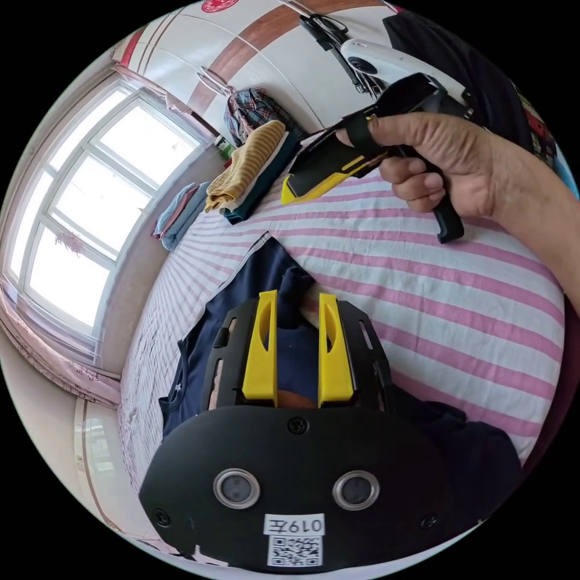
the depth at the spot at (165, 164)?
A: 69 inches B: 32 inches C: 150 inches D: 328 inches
A
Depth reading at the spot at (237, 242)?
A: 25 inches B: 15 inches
A
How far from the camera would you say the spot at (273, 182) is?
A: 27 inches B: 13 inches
A
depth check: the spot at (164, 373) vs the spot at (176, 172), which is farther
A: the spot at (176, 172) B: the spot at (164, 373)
A
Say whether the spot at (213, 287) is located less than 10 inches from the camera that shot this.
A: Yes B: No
B
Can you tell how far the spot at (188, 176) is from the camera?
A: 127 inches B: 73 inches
B
